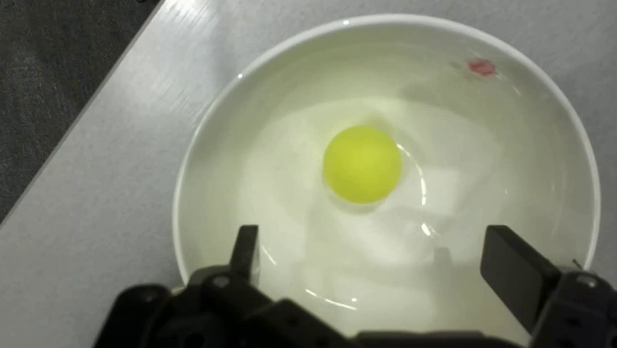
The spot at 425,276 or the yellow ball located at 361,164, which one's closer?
the yellow ball located at 361,164
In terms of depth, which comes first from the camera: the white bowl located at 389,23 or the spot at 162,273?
the white bowl located at 389,23
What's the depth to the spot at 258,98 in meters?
0.184 m
